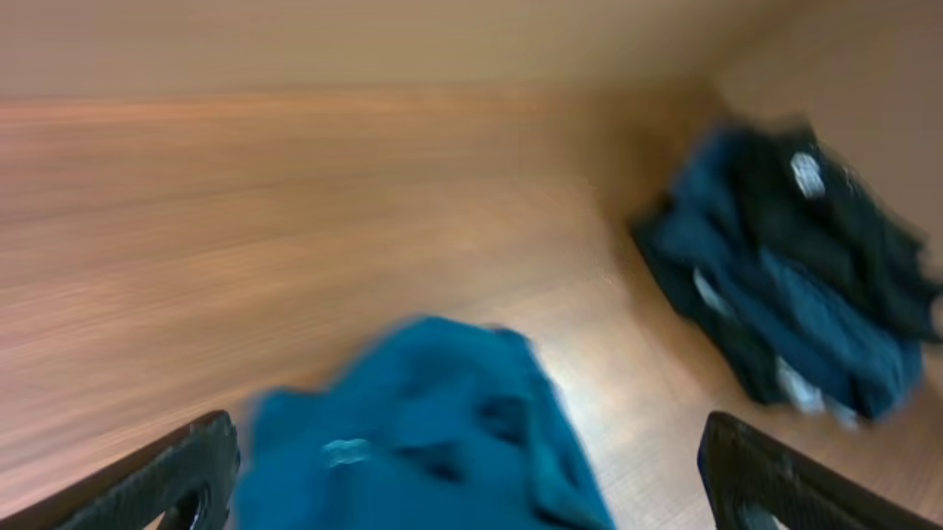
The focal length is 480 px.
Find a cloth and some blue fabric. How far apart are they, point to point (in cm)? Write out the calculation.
Cloth: at (814, 215), depth ≈ 44.0 cm
Blue fabric: at (865, 374), depth ≈ 42.0 cm
Gap across the image ≈ 14.7 cm
Depth gap = 44.0 - 42.0 = 2.0 cm
Total distance = √(gap across the image² + depth gap²) = √(14.7² + 2.0²) = 14.8 cm
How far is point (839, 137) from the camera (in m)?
0.721
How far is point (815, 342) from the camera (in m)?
0.425
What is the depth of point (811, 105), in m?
0.739
